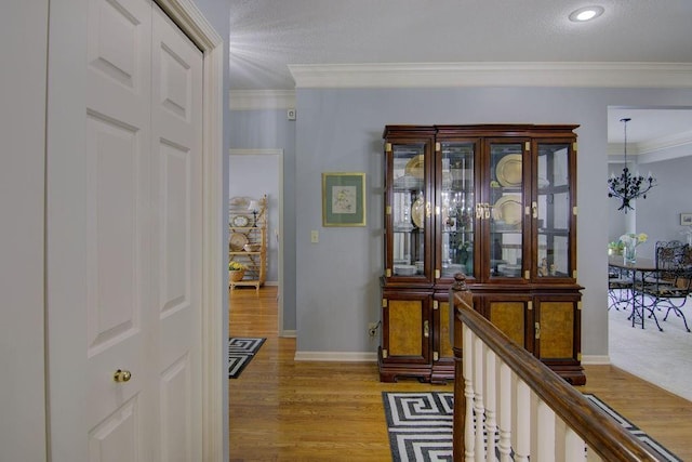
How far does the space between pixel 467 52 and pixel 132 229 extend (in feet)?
9.45

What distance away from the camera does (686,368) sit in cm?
308

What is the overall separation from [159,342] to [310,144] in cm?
240

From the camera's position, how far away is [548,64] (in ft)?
10.1

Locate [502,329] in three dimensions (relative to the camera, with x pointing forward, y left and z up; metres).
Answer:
(2.82, -1.27, -0.80)

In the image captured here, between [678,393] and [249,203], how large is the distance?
662 cm

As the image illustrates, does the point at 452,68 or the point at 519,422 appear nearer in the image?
the point at 519,422

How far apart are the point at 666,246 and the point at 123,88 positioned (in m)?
8.86

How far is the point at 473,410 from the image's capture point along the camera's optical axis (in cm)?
138

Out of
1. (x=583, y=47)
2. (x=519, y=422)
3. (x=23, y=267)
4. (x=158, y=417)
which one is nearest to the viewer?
(x=23, y=267)

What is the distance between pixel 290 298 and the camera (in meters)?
3.83

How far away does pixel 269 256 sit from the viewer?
710cm

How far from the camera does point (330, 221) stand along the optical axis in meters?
3.26

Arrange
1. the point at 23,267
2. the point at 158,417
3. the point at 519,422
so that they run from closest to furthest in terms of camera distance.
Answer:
the point at 23,267 < the point at 519,422 < the point at 158,417

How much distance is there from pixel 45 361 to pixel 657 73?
14.8ft

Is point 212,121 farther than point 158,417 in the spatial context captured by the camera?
Yes

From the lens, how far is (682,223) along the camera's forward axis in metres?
6.89

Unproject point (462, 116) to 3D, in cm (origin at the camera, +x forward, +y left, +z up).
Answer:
(320, -107, 105)

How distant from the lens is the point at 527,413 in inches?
37.4

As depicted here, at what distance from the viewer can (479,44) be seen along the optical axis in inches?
109

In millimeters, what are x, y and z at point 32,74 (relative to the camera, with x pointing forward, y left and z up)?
(679, 611, 306)

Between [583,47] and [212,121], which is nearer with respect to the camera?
[212,121]

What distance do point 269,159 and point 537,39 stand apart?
17.4 ft
